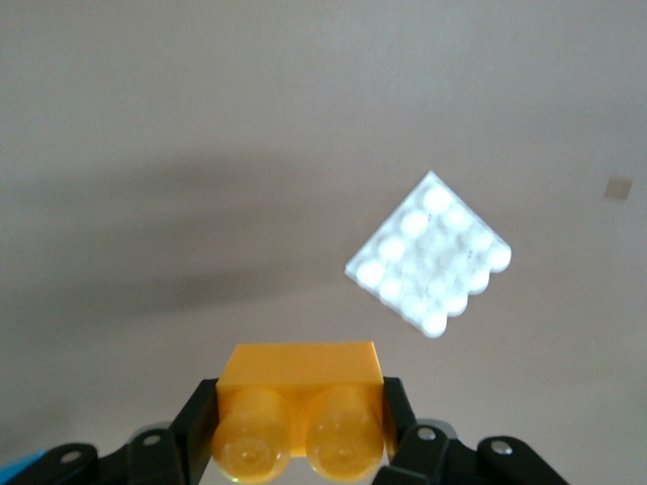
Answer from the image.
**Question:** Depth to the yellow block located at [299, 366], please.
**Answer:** 155 mm

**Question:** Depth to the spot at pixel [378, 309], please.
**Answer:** 417 mm

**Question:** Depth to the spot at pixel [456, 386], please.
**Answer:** 464 mm

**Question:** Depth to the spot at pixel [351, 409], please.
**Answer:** 133 mm

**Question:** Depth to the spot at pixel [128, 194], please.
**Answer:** 347 mm

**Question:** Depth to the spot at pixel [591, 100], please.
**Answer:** 379 mm

